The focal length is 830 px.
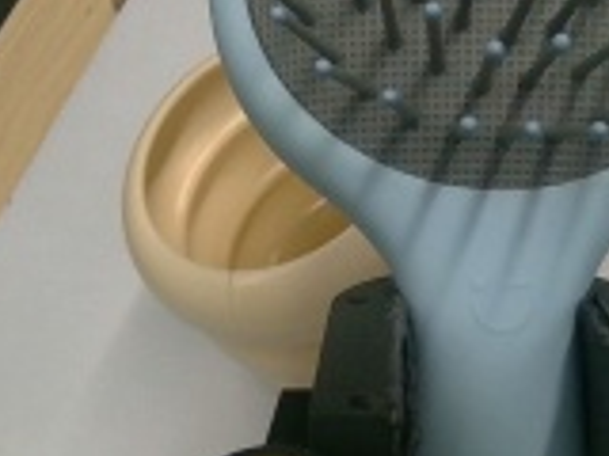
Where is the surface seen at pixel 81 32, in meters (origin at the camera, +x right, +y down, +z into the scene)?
(-0.118, -0.106, 0.480)

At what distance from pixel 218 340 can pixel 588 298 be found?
0.16 m

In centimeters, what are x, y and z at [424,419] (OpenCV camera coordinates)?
(1.3, 2.1, 8.7)

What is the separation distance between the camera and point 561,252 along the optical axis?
8.7 centimetres

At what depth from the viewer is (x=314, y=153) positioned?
9.0 centimetres

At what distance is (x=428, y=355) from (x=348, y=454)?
0.064 ft

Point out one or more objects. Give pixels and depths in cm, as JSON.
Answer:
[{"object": "cream ribbed cup", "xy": [234, 218], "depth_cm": 28.2}, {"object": "light-blue hairbrush", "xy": [508, 47], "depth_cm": 8.5}]

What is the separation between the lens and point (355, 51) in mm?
88

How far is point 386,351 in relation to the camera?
83 millimetres

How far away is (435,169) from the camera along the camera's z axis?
88mm

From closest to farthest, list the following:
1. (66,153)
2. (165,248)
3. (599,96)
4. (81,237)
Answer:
(599,96) < (165,248) < (81,237) < (66,153)

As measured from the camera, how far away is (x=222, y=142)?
277 millimetres

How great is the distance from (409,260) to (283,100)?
2.2cm

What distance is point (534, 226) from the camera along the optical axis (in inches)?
3.42

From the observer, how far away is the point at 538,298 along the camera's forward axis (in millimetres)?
87

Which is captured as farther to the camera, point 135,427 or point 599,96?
point 135,427

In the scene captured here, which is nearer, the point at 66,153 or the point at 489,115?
the point at 489,115

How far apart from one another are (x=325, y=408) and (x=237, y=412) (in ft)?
0.81
